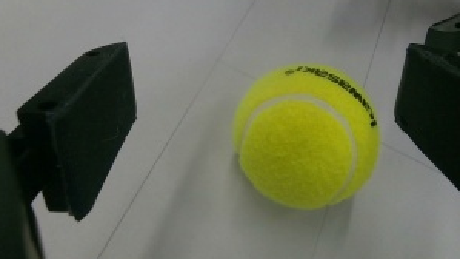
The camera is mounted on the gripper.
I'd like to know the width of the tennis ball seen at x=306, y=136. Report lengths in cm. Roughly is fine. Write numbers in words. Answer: six centimetres
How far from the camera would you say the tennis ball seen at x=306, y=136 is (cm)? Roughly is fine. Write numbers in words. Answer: thirteen centimetres
